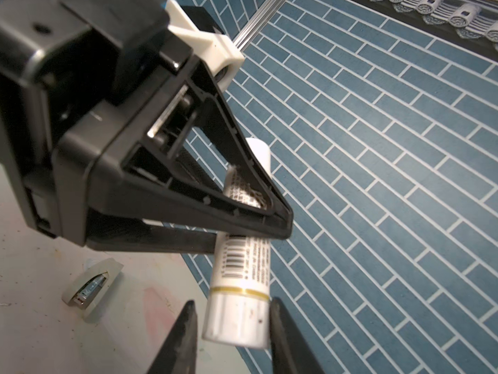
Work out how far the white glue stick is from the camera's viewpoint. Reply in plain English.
Approximately 84 mm.
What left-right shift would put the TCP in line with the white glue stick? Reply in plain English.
Approximately 3 mm to the right.
